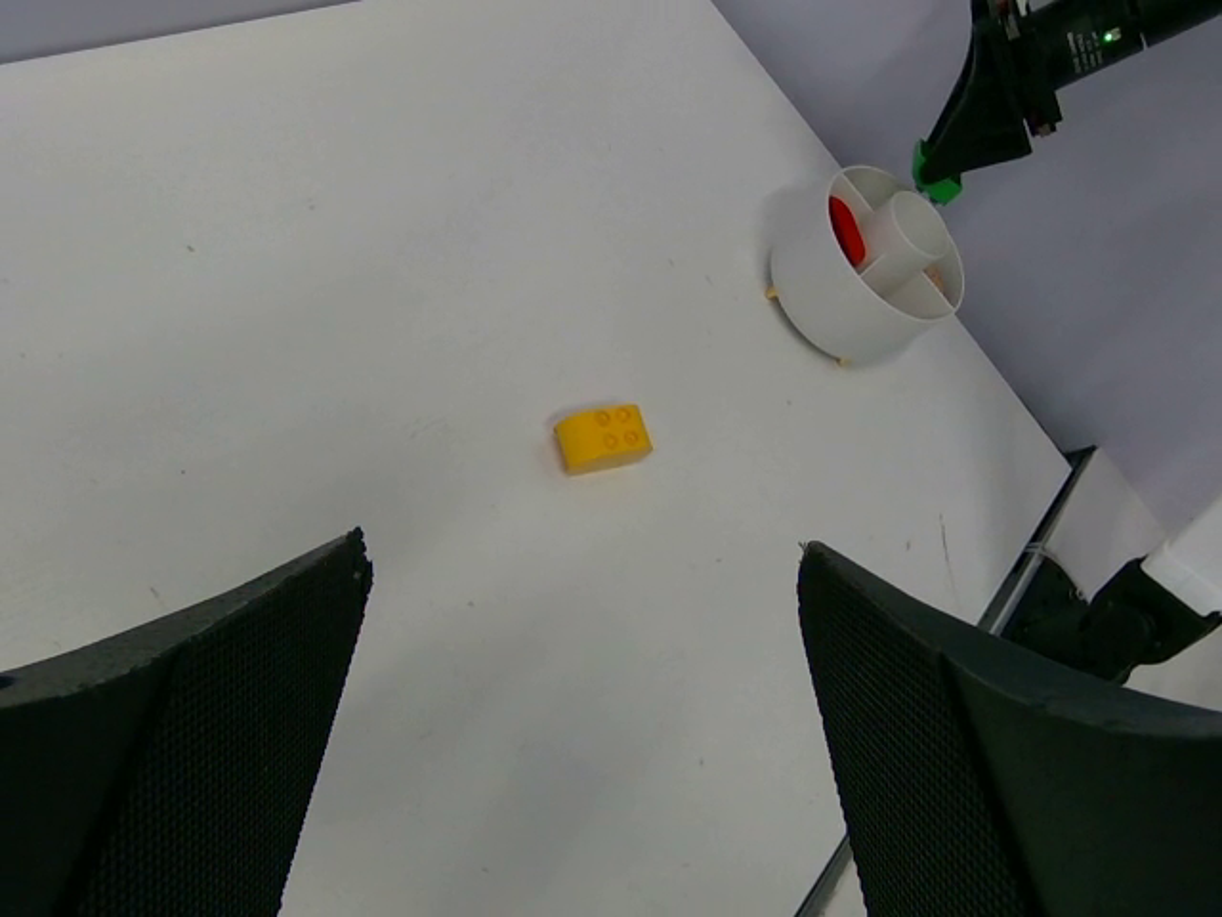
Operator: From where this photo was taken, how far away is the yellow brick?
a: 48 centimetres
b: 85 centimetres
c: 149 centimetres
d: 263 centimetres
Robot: a
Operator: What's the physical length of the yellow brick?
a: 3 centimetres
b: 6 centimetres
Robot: b
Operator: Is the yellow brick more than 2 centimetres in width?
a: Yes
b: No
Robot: a
